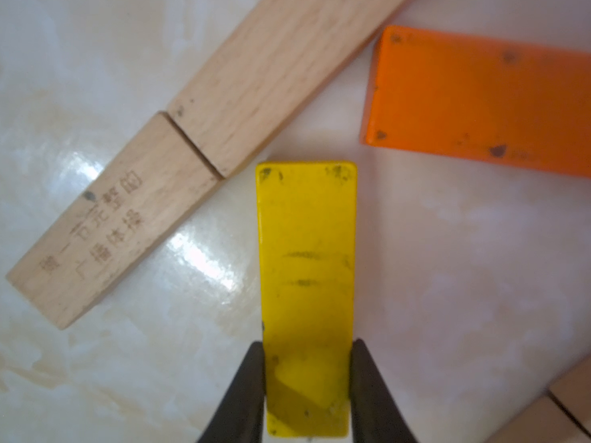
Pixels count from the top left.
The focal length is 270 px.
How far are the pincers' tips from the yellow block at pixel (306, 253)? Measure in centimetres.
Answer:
Distance is 4.0 cm.
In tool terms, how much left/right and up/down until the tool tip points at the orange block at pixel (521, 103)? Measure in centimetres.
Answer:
About 5.8 cm right and 7.8 cm up.
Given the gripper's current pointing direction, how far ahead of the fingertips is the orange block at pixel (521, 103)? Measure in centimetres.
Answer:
The orange block at pixel (521, 103): 1.2 cm.
